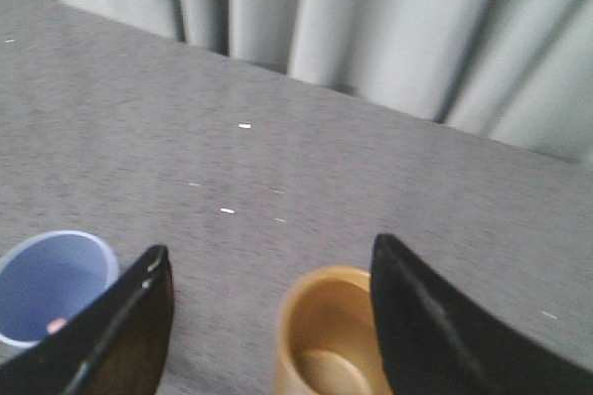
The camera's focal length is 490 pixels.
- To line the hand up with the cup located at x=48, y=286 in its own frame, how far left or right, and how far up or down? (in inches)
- It's 6.4 inches left and 6.1 inches down in the gripper's frame.
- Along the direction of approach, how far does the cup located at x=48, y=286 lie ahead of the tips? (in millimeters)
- 203 millimeters forward.
